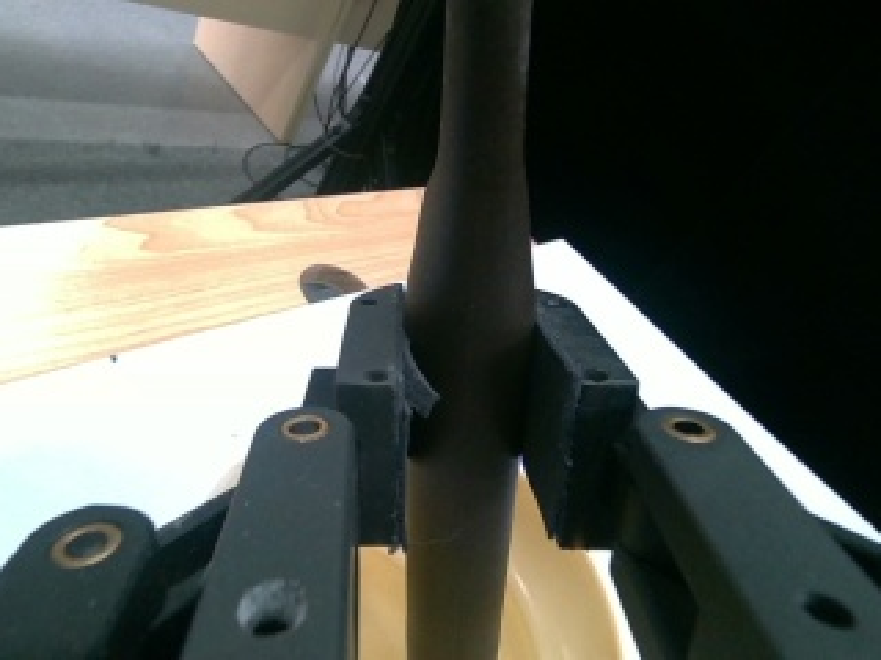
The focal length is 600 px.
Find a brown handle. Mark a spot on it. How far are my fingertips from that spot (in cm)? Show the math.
Where the fingertips would meet: at (449, 341), depth ~ 11.2 cm
Brown handle: at (472, 301), depth ~ 8.7 cm
Forward = object depth - fingertip depth = 8.7 - 11.2 = -2.5 cm
Right of the fingertips ~ 0.1 cm
Down from the fingertips ~ -0.6 cm
Total distance = sqrt(forward**2 + right**2 + down**2) = sqrt((-2.5)**2 + 0.1**2 + (-0.6)**2) = 2.6 cm
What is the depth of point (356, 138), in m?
1.44
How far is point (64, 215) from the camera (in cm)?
123.9
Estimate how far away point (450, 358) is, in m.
0.09
